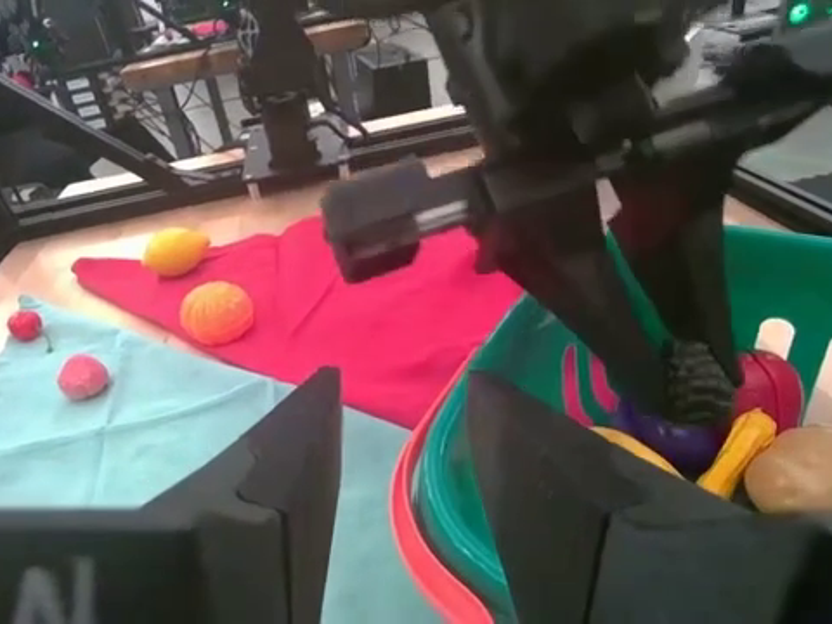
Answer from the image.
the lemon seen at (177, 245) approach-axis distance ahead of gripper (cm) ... 39.2
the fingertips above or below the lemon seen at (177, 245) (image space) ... below
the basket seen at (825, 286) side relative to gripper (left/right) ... right
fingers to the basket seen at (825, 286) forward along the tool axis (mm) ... 142
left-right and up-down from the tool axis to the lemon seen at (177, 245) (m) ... 0.169 left, 0.068 down
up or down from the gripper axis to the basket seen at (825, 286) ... down
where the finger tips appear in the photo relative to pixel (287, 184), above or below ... below
